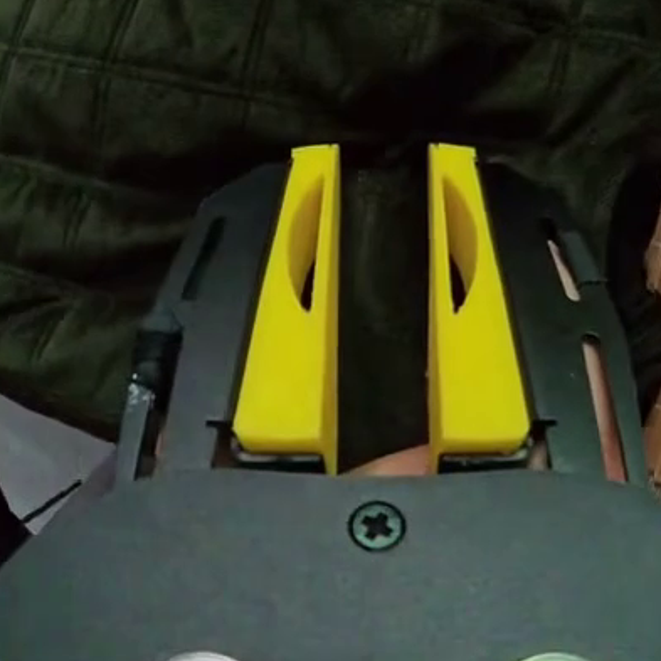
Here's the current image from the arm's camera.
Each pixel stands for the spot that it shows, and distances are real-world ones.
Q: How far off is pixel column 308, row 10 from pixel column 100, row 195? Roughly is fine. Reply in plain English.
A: Pixel column 100, row 195 and pixel column 308, row 10 sit about 12 centimetres from each other.
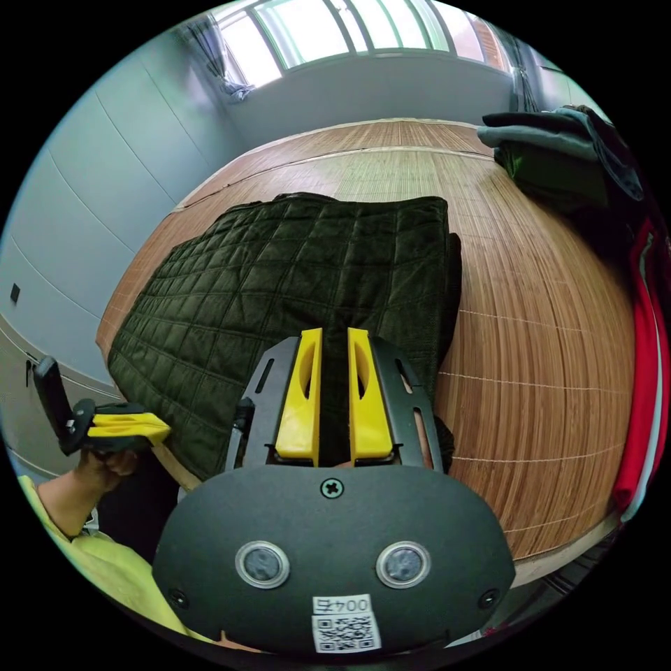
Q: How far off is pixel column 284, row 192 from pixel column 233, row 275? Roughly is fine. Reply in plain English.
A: Pixel column 233, row 275 and pixel column 284, row 192 sit about 36 centimetres from each other.
